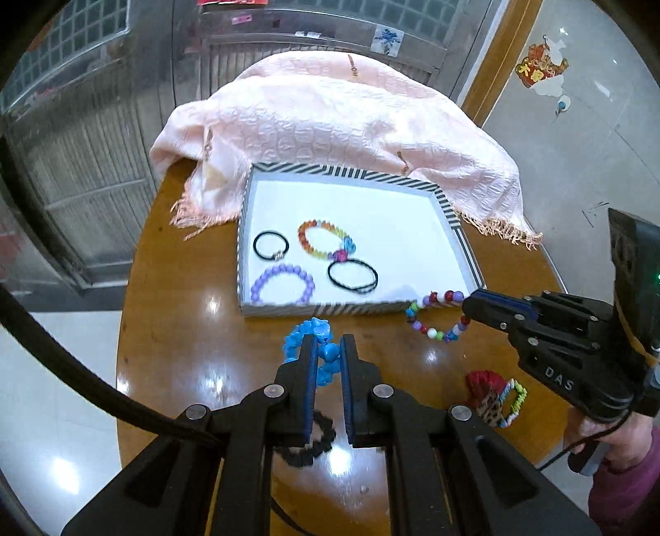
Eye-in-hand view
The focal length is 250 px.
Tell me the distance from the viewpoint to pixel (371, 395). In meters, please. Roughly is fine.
Approximately 0.08 m.

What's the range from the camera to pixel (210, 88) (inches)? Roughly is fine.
Approximately 18 in.

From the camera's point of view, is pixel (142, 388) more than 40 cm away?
No.

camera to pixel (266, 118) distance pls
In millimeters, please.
Approximately 310 mm.

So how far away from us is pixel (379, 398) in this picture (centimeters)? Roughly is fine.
Approximately 7 cm.

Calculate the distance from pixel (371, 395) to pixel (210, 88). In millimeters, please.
Approximately 716 mm.

